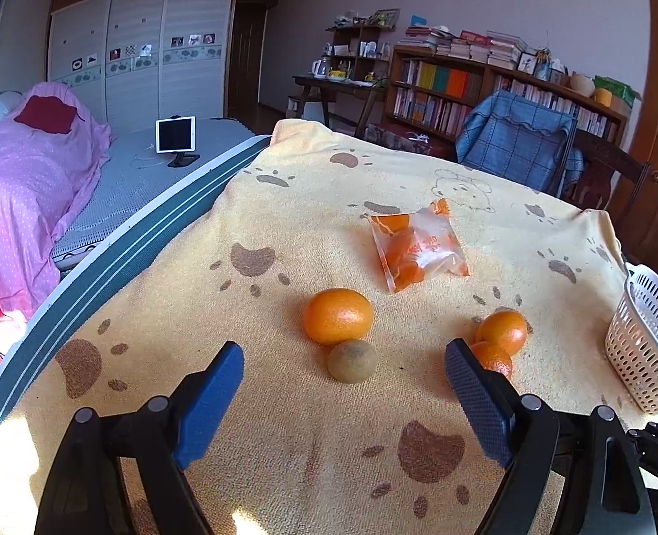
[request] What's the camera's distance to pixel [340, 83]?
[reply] About 1.968 m.
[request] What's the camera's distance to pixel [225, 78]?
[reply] About 2.858 m.
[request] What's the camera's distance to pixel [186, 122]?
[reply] About 1.110 m.
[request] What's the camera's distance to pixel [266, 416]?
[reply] About 0.152 m.
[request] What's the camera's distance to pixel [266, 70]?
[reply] About 4.223 m.
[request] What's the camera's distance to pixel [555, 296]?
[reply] About 0.246 m.
